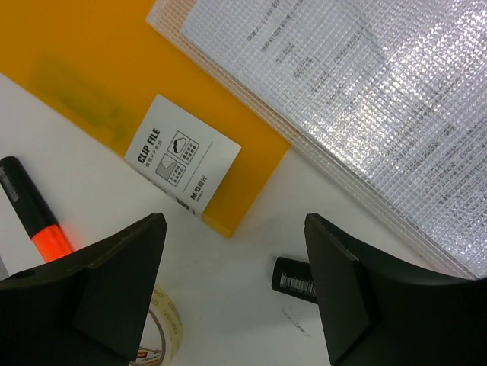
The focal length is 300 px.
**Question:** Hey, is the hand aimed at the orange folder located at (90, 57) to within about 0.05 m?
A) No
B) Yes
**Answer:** A) No

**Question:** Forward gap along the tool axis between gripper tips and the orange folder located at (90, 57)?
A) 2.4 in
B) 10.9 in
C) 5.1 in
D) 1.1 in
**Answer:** C) 5.1 in

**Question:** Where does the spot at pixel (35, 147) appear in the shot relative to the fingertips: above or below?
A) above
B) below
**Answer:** A) above

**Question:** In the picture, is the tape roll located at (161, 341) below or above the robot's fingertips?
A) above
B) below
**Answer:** B) below

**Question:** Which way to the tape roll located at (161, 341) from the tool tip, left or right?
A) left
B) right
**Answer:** A) left

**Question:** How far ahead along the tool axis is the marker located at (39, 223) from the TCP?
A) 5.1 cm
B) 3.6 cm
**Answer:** A) 5.1 cm

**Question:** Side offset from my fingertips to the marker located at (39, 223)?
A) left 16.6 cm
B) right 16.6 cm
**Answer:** A) left 16.6 cm

